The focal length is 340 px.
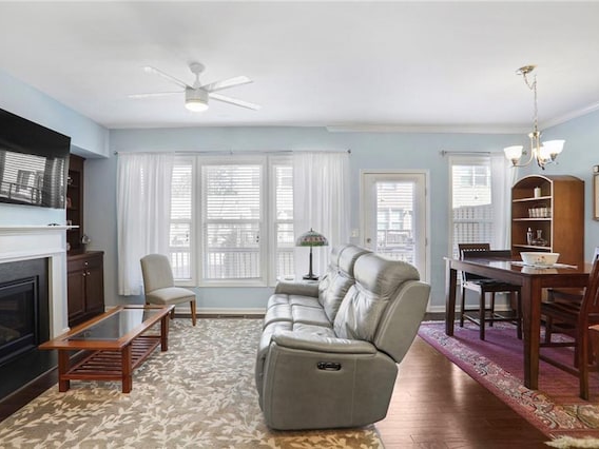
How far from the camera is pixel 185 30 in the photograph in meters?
2.37

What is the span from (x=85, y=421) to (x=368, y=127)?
4422 millimetres

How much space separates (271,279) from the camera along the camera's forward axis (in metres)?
4.74

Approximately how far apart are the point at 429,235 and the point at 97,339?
4.18 meters

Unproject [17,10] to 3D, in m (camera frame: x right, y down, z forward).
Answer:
(-1.82, -1.38, 2.10)

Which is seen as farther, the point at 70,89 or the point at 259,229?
the point at 259,229

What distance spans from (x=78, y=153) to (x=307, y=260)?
11.1ft

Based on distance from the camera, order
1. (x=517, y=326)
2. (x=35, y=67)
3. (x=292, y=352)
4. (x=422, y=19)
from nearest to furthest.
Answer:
(x=292, y=352), (x=422, y=19), (x=35, y=67), (x=517, y=326)

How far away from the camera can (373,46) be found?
265cm

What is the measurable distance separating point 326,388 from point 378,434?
18.2 inches

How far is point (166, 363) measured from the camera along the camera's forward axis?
2997mm

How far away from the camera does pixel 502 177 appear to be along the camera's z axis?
4.90 m

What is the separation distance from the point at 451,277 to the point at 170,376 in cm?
302

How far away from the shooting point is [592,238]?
413 cm

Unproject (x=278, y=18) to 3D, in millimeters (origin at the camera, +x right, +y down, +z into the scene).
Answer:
(-141, -1381, 2264)

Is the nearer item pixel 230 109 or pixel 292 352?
pixel 292 352

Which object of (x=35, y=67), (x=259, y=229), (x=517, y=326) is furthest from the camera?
(x=259, y=229)

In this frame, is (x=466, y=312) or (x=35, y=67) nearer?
(x=35, y=67)

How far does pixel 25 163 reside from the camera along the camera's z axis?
3074 millimetres

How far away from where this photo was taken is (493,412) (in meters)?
2.32

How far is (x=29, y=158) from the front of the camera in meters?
3.11

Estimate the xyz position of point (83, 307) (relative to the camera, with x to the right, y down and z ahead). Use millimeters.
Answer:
(-2730, 1047, 4158)

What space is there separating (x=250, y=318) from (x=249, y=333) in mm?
613
